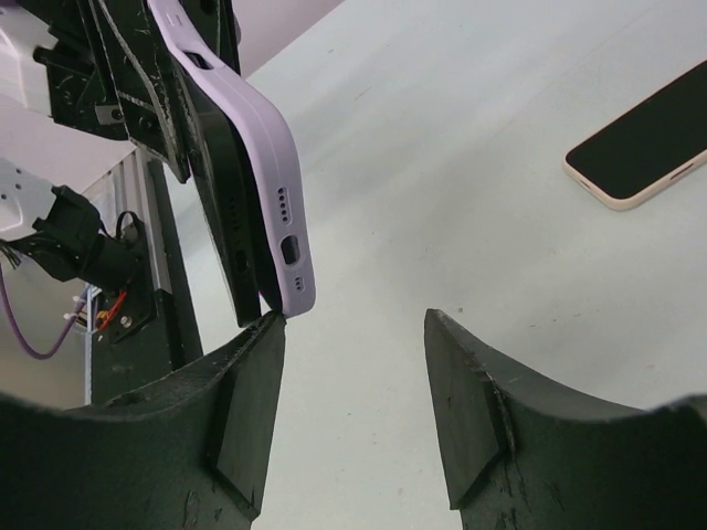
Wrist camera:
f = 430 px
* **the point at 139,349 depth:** 50.5 centimetres
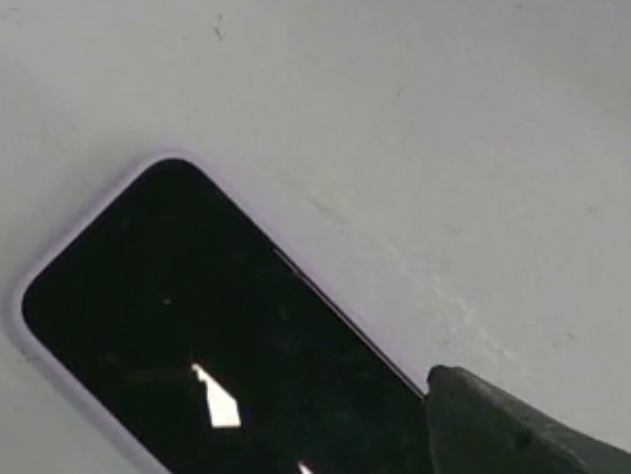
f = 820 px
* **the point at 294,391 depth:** 24.2 centimetres
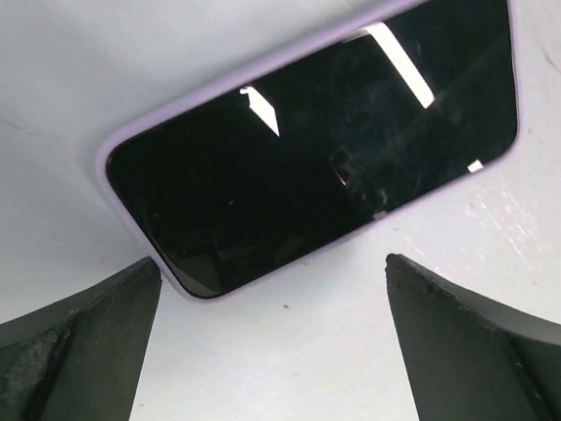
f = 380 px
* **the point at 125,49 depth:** 11.6 centimetres
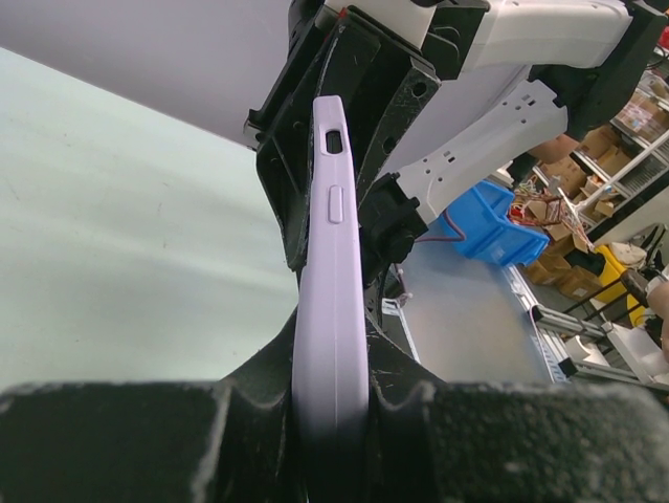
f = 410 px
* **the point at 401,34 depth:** 22.1 centimetres
